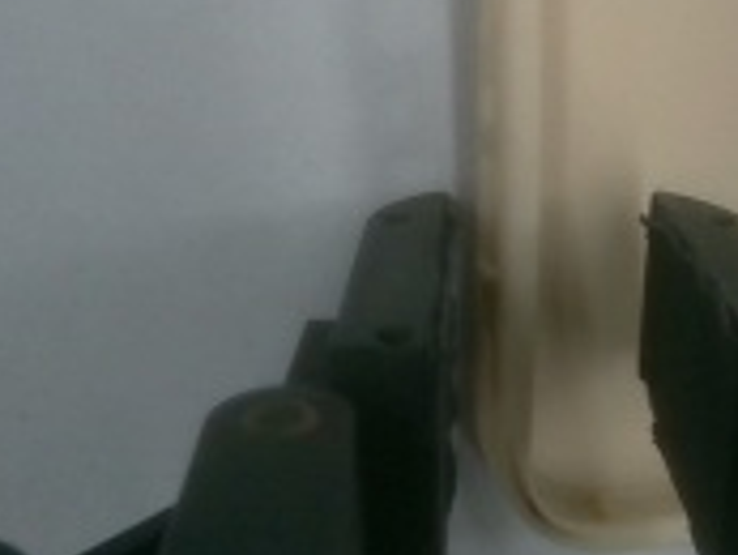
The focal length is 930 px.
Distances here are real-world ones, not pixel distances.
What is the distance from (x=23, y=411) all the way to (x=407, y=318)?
0.205ft

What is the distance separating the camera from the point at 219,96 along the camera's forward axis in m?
0.108

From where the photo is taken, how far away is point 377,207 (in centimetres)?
11.2

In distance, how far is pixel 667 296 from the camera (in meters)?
0.084

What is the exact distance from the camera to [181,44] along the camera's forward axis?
0.106m

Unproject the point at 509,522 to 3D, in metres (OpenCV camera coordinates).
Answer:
(0.019, 0.032, 0.123)

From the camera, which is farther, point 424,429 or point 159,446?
point 159,446

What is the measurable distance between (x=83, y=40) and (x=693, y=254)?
7.0 centimetres

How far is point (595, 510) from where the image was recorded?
0.382 feet

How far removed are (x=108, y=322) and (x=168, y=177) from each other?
19 millimetres

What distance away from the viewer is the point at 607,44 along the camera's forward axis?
0.349ft

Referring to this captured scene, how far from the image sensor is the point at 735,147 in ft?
0.330

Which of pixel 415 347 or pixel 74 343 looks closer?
pixel 415 347

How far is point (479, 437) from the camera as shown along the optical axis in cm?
11.4

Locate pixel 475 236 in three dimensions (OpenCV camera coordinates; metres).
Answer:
(0.013, -0.005, 0.110)

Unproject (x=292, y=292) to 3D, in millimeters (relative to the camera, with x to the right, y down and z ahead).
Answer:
(-9, 2, 115)

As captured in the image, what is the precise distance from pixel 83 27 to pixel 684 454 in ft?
0.255

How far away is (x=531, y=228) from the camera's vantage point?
10.5 centimetres

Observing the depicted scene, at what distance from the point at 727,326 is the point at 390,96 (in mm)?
52

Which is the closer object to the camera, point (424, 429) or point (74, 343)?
point (424, 429)

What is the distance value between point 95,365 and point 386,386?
0.183ft
